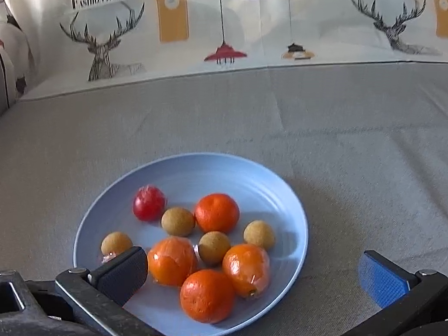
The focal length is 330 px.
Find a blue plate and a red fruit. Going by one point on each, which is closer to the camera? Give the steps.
Blue plate: at (185, 178), depth: about 32.6 cm
Red fruit: at (148, 204), depth: about 28.5 cm
Compare the depths: 28.5 < 32.6
Closer: red fruit
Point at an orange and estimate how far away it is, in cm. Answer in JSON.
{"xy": [207, 296], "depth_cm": 20.3}
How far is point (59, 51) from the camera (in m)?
0.58
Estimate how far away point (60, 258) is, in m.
0.26
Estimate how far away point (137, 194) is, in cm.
29.0
